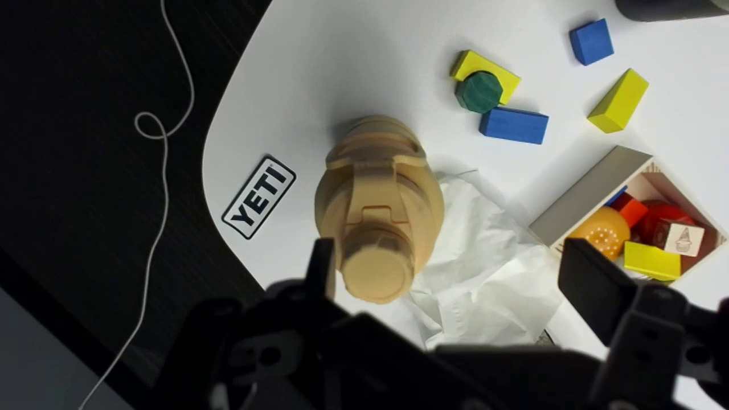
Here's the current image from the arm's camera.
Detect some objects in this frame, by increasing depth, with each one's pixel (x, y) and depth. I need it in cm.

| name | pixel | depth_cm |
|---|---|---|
| tan water bottle | [378, 195] | 22.9 |
| green octagonal block | [482, 91] | 40.6 |
| yellow block | [469, 62] | 40.9 |
| blue block | [591, 42] | 41.1 |
| blue block | [503, 123] | 42.5 |
| yellow block | [614, 113] | 43.0 |
| yellow block | [652, 261] | 43.0 |
| small open box | [622, 167] | 43.1 |
| orange round toy | [606, 230] | 43.6 |
| red block | [632, 210] | 44.9 |
| white crumpled tissue | [486, 279] | 46.9 |
| YETI sticker | [269, 181] | 48.0 |

